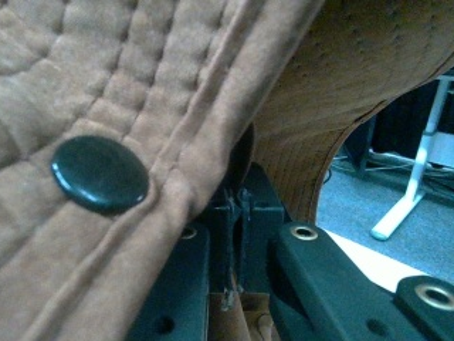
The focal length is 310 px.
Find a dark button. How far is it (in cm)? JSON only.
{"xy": [119, 183], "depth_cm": 6.1}
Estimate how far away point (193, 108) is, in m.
0.069
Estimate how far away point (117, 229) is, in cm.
5.8
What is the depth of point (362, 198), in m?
1.640
